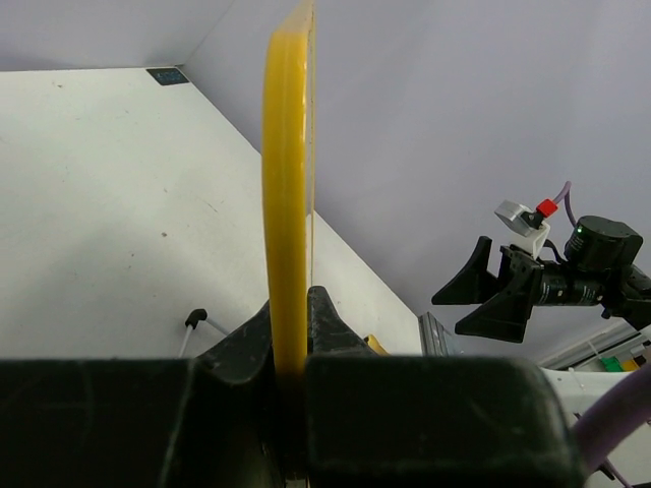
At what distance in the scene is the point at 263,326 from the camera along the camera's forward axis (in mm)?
101

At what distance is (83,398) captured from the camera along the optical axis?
33 mm

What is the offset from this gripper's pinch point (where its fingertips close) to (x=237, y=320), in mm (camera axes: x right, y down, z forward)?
(-81, 62, 281)

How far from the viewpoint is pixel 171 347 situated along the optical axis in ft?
1.125

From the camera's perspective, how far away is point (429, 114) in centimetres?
74.8

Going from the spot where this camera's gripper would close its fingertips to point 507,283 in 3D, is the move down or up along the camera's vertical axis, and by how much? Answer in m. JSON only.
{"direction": "down", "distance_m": 0.031}

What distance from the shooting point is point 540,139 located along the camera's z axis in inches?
29.22

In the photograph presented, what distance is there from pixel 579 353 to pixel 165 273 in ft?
3.101

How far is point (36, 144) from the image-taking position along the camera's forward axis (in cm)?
36.4

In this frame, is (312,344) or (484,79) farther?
(484,79)

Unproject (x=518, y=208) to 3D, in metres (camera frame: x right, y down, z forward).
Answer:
(0.253, -0.049, 0.501)

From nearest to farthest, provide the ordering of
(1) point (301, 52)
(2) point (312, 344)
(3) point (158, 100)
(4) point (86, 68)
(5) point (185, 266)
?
(1) point (301, 52)
(2) point (312, 344)
(5) point (185, 266)
(4) point (86, 68)
(3) point (158, 100)

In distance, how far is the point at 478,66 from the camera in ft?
2.305

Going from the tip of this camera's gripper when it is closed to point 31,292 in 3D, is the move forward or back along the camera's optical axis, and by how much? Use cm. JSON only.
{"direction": "forward", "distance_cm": 13.1}

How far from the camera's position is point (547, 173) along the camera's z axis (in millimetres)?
767

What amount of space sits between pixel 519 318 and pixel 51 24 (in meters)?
0.607

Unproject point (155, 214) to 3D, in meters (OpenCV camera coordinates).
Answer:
(-0.178, -0.037, 0.434)

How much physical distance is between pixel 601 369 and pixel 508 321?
610mm

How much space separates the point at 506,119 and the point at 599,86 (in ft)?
0.513

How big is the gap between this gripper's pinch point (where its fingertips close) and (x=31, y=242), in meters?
0.265

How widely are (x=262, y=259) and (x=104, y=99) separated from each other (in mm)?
282

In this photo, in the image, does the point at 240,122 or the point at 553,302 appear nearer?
the point at 553,302

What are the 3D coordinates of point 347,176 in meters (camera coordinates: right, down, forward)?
(0.060, -0.146, 0.819)

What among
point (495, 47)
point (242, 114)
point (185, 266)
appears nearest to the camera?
point (185, 266)

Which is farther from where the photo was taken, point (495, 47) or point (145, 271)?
point (495, 47)

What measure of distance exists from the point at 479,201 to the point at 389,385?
84.8 cm

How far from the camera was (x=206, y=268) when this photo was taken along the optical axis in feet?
1.455
